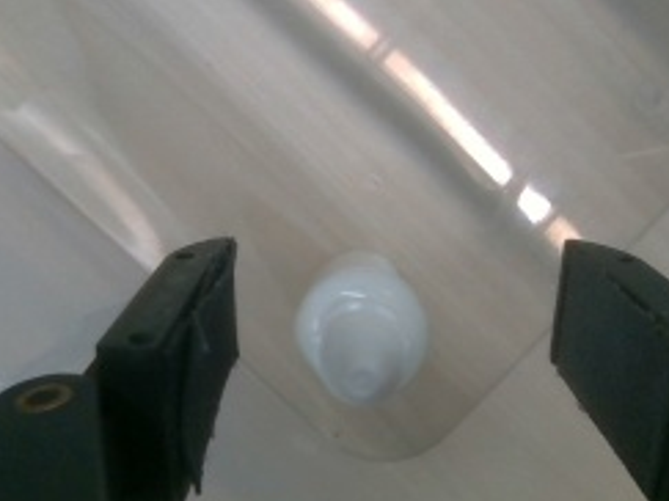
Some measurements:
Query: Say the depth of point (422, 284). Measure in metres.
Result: 0.190
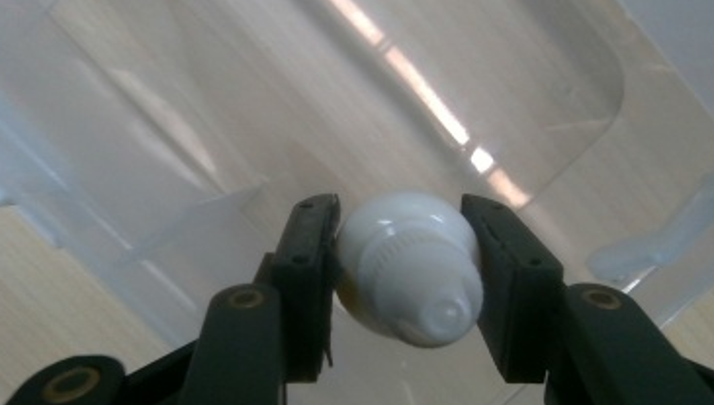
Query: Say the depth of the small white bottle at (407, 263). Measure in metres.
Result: 0.073
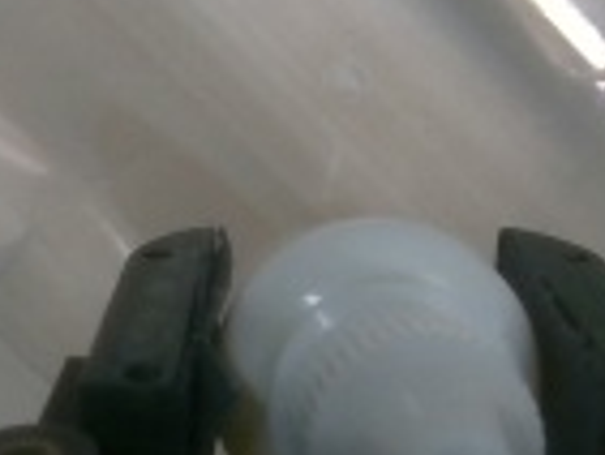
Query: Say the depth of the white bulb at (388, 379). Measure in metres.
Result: 0.071
